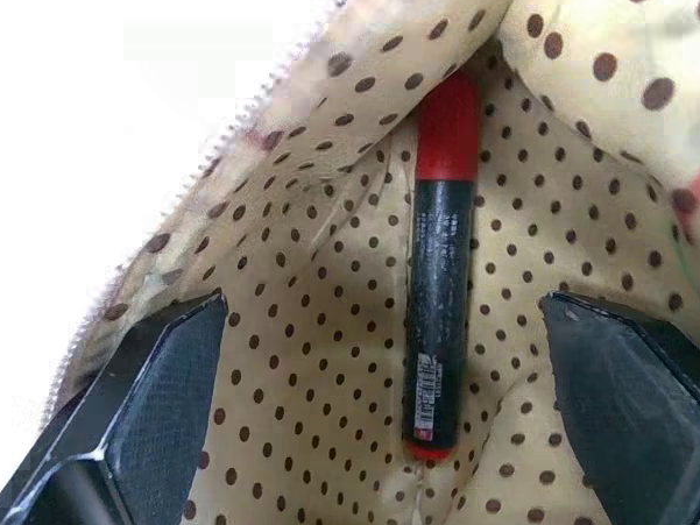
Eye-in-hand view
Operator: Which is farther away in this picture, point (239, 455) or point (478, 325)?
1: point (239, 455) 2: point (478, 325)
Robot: 2
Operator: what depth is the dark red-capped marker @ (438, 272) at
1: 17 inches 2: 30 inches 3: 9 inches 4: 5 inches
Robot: 4
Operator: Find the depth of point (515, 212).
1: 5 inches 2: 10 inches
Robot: 1
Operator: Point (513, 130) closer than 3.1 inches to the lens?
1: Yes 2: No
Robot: 2
